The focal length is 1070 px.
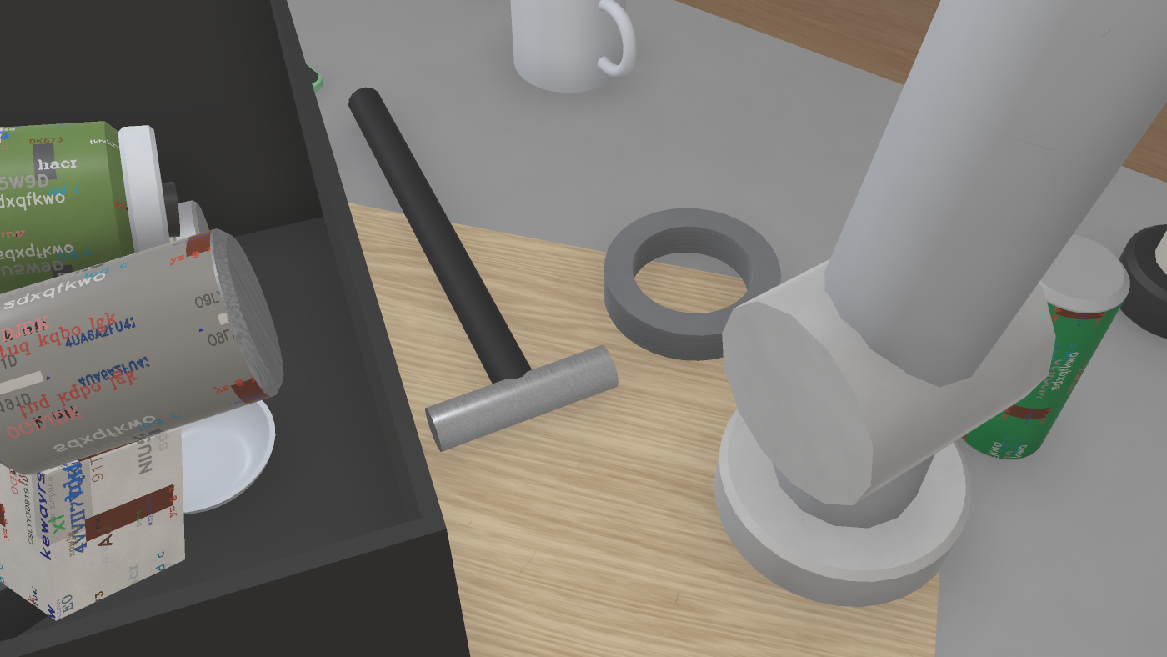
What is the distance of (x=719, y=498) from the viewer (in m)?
0.571

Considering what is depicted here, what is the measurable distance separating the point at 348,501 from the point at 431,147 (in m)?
0.306

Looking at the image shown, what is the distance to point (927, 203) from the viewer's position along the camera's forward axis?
370 mm

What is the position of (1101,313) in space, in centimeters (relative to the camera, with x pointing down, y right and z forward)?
(-0.7, 24.7, 50.9)

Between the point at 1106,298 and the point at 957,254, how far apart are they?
176 mm

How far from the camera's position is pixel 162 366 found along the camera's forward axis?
1.354ft

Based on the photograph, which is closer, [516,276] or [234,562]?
[234,562]

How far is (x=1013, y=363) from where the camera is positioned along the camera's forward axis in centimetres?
46.2

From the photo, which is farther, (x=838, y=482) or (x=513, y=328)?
(x=513, y=328)

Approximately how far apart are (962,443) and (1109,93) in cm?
34.0

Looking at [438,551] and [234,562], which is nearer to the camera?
[438,551]

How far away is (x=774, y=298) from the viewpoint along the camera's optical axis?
1.512 ft

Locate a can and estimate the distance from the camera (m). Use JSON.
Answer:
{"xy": [132, 350], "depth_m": 0.409}

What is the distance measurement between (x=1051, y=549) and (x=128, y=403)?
0.463 meters

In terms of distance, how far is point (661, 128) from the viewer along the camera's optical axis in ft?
2.629

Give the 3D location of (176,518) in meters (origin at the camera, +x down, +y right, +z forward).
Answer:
(0.091, -0.195, 0.511)

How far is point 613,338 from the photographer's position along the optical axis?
66.5 cm

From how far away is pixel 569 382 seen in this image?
613 millimetres
